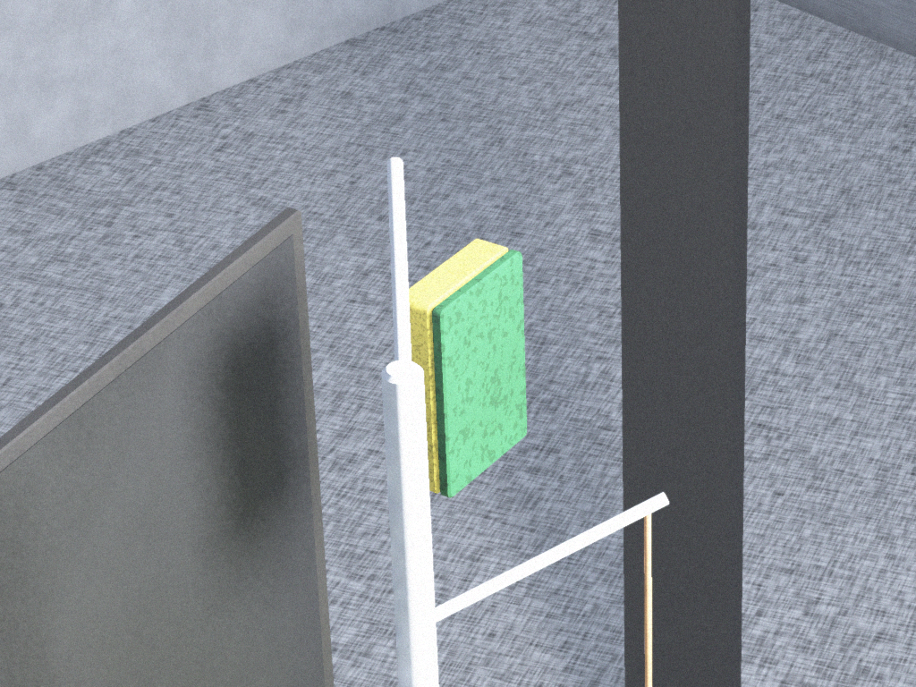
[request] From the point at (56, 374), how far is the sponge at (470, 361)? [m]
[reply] Approximately 2.63 m.
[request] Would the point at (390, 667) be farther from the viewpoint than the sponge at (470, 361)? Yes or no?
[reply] Yes.
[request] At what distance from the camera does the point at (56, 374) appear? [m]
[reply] Approximately 3.95 m.
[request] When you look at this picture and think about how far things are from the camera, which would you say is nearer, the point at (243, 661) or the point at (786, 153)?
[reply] The point at (243, 661).
